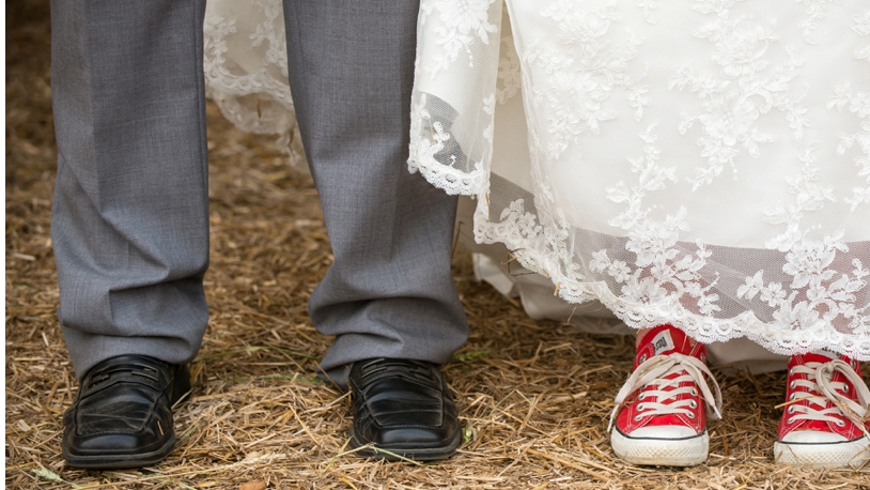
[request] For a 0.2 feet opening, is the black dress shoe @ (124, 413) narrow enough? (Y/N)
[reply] N.
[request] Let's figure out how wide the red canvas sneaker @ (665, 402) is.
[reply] 0.3 feet.
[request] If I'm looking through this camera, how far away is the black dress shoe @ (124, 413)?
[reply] 4.6 feet.
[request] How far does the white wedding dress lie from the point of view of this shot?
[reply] 4.3 feet.
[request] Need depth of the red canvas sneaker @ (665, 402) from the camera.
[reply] 4.6 feet.
